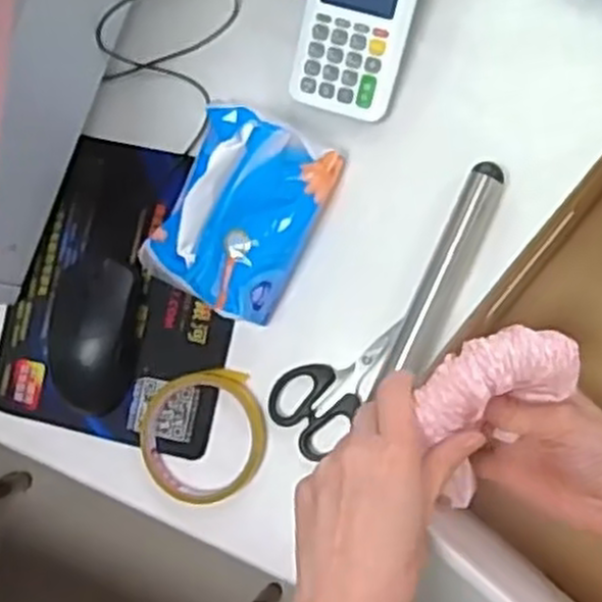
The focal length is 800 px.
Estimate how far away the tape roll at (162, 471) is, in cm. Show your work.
Edge pixels: (204, 370), (204, 505)
Real span ≈ 9.6 cm
Span in the image = 505 − 370 = 135 px
Distance from the camera = focal length × real span ÷ span in the image = 800 × 9.6 ÷ 135 = 56.9 cm
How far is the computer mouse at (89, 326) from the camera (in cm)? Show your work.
Edge pixels: (97, 256), (88, 412)
Real span ≈ 11.3 cm
Span in the image = √((97 − 88)² + (412 − 256)²) = 156 px
Distance from the camera = focal length × real span ÷ span in the image = 800 × 11.3 ÷ 156 = 57.9 cm
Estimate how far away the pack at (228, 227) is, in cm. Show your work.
Edge pixels: (282, 123), (197, 298)
Real span ≈ 13.1 cm
Span in the image = √((282 − 197)² + (298 − 123)²) = 195 px
Distance from the camera = focal length × real span ÷ span in the image = 800 × 13.1 ÷ 195 = 53.7 cm
